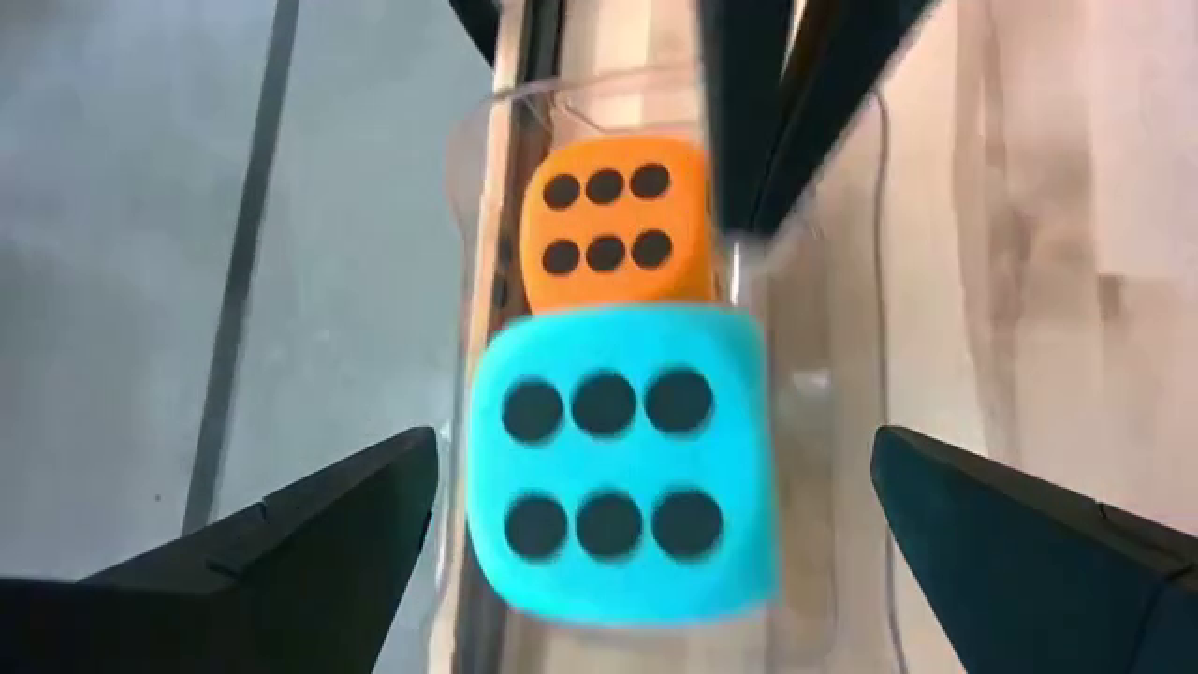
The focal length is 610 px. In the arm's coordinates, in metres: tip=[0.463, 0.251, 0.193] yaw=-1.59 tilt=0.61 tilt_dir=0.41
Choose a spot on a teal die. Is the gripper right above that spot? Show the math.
Teal die: at (614, 459)
Going straight down, the gripper lands at: (689, 451)
Error right in the image ≈ -0.019 m
Error up in the image ≈ -0.002 m
Image right, in the arm's axes = (cos(yaw), sin(yaw)) = (cos(-1.59), sin(-1.59)) = (-0.019, -1.000)
Image up, in the arm's axes = (-sin(yaw), cos(yaw)) = (1.000, -0.019)
Move = error right × image right + error up × image up = -0.019 × (-0.019, -1.000) + (-0.002) × (1.000, -0.019) = (-0.002, 0.019) m
New position = tip + move = (0.463, 0.251) + (-0.002, 0.019) = (0.461, 0.270) m
Distance to move = √((-0.002)² + 0.019²) = 0.019 m
Lined up (within 0.02 m)? 0.019 < 0.02, so yes
